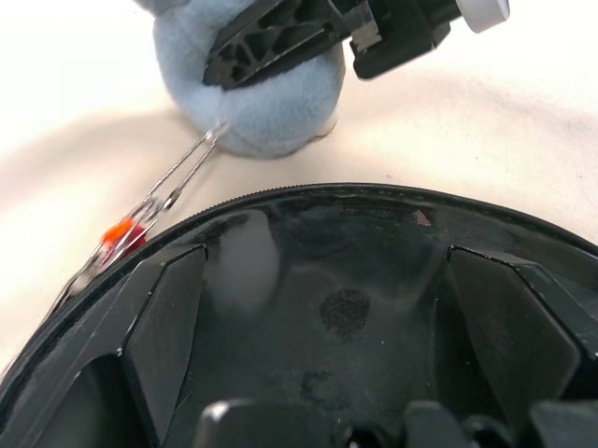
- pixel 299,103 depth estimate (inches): 6
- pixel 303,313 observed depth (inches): 4
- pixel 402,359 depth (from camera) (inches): 4
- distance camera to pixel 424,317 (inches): 4
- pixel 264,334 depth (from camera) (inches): 4
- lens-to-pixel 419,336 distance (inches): 4
